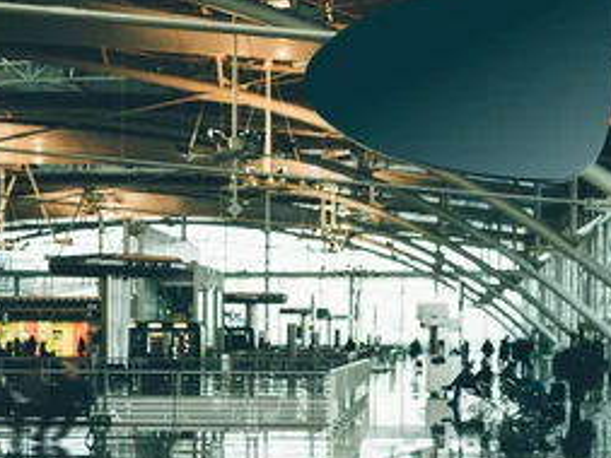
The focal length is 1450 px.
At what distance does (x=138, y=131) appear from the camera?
52262 millimetres

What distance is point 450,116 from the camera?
138 inches

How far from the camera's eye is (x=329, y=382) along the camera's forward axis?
26.5 m

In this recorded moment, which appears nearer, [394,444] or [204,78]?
[394,444]

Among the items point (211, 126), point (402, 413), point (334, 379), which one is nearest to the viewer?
point (334, 379)

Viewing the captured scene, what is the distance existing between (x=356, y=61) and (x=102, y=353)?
38.4 m

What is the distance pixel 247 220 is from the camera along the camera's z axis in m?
79.8

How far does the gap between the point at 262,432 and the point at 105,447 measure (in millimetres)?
4474

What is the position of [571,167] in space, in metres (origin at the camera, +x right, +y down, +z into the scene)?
(0.65, -0.15, 3.57)

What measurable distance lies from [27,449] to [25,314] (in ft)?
98.3

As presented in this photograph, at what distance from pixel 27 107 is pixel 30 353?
316 inches

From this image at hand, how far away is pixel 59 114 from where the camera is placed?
46.9 m

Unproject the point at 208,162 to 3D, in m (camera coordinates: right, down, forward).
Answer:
(-3.16, -2.17, 47.83)

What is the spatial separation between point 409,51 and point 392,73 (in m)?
0.07

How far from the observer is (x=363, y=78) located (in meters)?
3.53

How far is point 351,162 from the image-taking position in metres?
57.4

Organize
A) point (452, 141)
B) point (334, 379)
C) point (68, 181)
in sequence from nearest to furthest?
point (452, 141) → point (334, 379) → point (68, 181)

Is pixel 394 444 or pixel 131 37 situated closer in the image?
pixel 394 444

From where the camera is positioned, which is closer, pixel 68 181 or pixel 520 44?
pixel 520 44

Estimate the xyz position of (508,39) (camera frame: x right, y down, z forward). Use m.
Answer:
(0.49, -0.46, 3.54)

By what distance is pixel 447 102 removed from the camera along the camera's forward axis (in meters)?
3.50

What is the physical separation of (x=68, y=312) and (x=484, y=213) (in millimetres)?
30524

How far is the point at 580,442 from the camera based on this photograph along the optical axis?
23.1 metres
